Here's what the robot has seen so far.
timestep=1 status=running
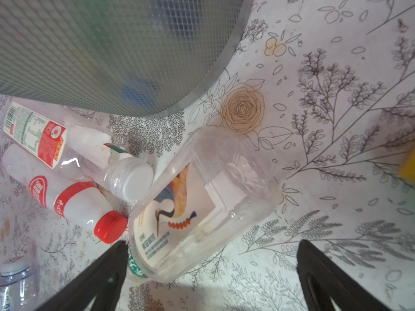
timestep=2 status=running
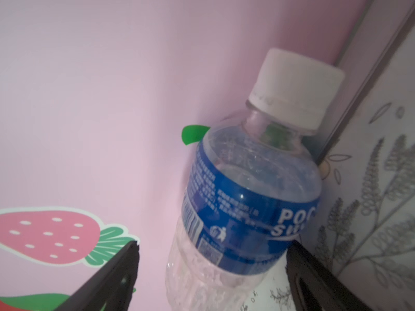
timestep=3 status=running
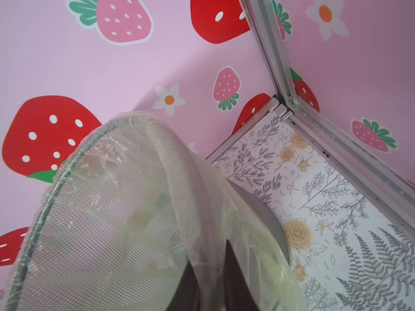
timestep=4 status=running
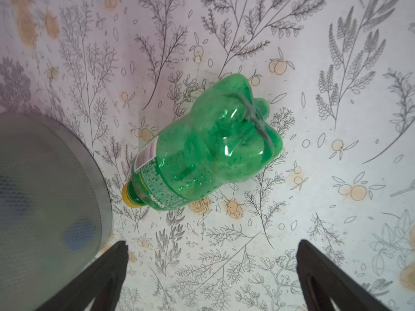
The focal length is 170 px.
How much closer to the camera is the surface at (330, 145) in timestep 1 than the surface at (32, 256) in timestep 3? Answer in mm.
77 mm
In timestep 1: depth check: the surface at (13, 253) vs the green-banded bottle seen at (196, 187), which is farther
The surface at (13, 253)
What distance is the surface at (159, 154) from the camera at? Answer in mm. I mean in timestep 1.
Around 196 mm
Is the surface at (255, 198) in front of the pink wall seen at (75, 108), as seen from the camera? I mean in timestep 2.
Yes
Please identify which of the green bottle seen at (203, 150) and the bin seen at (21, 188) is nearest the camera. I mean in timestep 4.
The green bottle
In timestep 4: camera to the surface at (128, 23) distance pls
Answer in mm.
Around 162 mm
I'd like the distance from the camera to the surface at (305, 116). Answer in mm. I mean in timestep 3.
Around 395 mm
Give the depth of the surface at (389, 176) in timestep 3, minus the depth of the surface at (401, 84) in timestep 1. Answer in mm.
183 mm
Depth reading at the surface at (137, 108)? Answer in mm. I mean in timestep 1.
Around 152 mm
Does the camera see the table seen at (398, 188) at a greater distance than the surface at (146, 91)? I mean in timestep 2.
No
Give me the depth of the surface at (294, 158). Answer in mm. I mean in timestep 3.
Around 348 mm
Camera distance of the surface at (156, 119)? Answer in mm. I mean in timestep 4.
Around 180 mm
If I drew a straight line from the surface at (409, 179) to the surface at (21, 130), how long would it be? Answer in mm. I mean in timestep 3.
Around 605 mm
